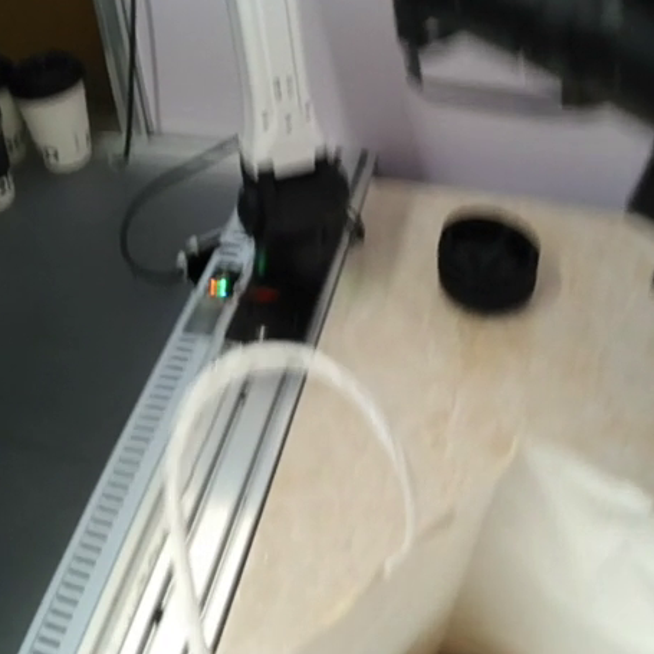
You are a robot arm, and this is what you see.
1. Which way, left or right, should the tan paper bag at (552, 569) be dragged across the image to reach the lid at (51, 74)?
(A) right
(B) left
(B)
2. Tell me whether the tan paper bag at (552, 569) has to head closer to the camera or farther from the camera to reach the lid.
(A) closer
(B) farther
(B)
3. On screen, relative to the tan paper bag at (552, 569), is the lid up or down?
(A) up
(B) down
(A)
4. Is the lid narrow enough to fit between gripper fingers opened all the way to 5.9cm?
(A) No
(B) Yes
(A)
